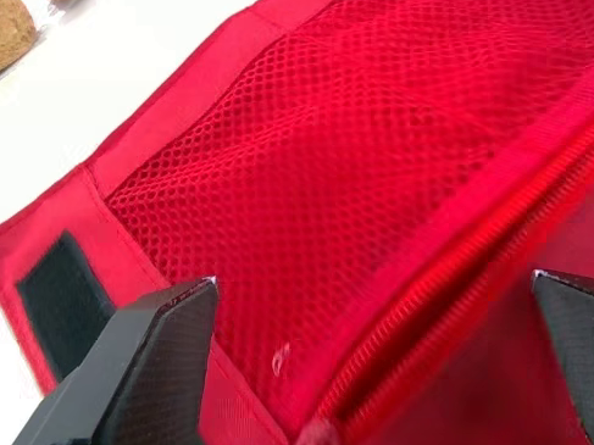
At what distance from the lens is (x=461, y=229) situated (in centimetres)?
9.2

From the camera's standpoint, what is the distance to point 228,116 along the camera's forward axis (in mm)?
161

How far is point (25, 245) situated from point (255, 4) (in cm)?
13.4

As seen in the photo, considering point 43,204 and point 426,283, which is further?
point 43,204

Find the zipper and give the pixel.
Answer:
(453, 302)

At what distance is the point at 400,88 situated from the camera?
0.129 metres

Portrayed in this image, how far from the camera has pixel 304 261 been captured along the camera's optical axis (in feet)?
0.377

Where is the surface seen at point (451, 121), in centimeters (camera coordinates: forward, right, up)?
(11.6, 3.8, 2.5)

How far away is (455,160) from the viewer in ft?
0.359

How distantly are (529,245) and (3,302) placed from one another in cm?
16.6

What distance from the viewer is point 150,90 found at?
0.212 m

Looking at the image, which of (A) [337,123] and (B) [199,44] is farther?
(B) [199,44]

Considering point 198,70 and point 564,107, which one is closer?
point 564,107

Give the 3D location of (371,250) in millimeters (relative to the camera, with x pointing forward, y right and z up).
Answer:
(107, 17, -6)

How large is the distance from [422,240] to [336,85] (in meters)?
0.064

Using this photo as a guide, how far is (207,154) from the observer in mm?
153

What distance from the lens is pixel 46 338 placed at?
0.147 m

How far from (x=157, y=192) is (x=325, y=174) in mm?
56
